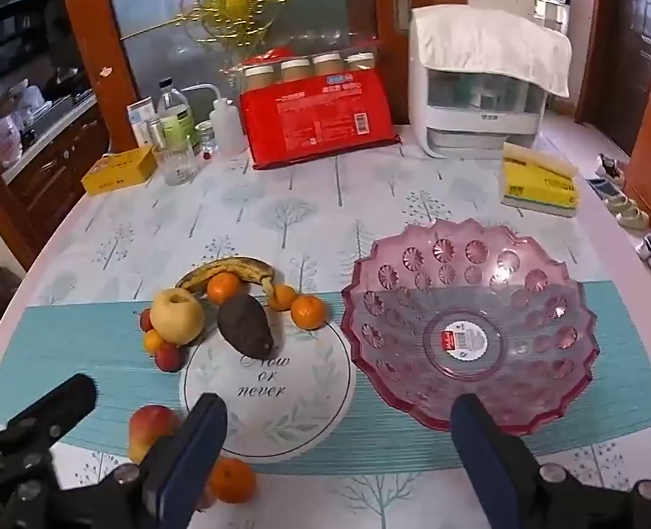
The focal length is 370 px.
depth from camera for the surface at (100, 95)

The camera is 30.0 in from the surface at (100, 95).

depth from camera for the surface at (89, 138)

The camera is 63.0 in from the surface at (89, 138).

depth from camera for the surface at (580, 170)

The camera is 76.7 in from the surface at (580, 170).

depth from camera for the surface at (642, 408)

The camera is 11.4 in from the surface at (642, 408).

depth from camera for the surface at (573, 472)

The camera is 10.4 in from the surface at (573, 472).

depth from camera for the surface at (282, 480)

The camera is 12.1 in from the surface at (282, 480).

